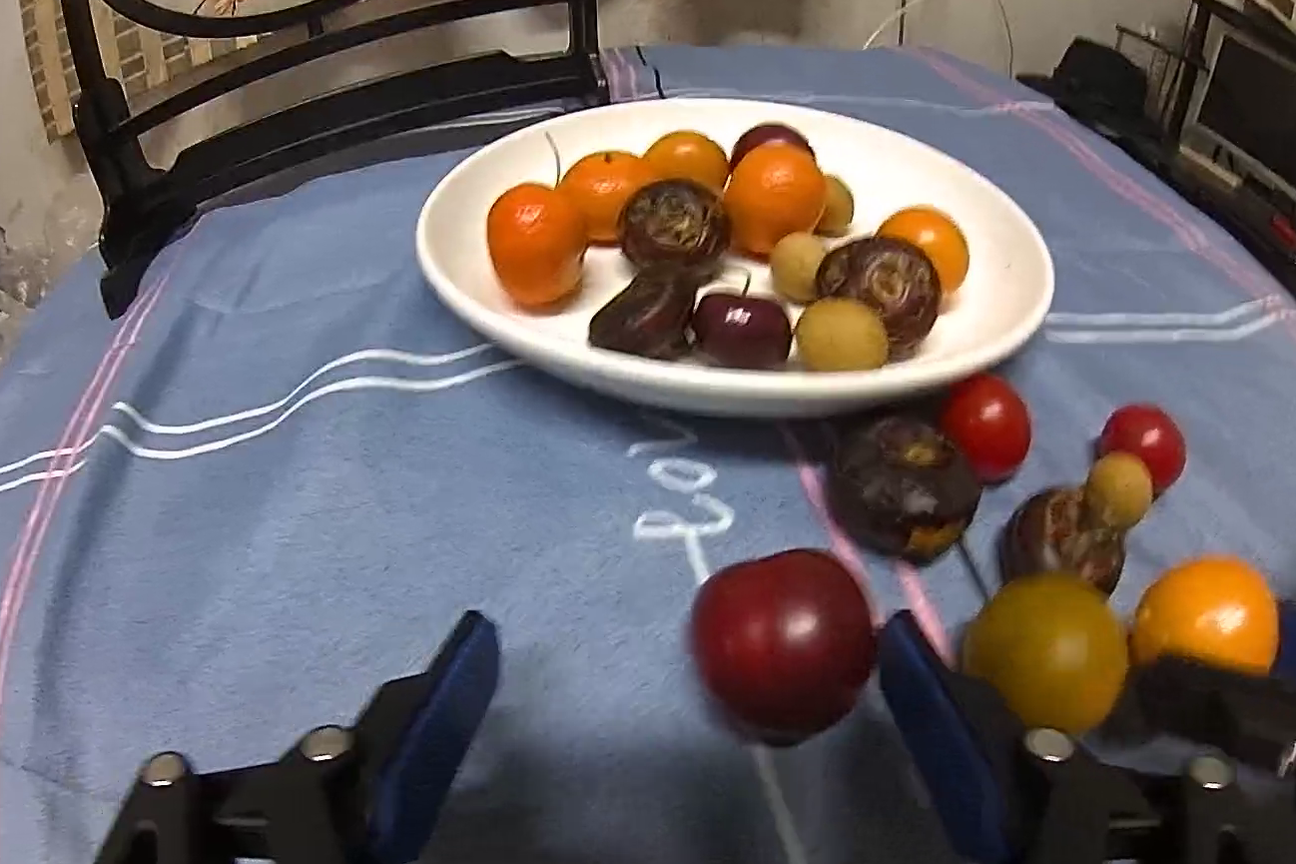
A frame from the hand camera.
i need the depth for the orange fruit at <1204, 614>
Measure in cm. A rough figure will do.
That's 9 cm.
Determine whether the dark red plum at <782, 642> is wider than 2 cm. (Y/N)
Y
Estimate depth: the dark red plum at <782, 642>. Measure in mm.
Somewhere near 108 mm.
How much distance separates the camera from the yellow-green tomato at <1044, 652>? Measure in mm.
Roughly 104 mm from the viewpoint.
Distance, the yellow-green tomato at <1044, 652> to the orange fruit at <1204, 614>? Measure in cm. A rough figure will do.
About 4 cm.
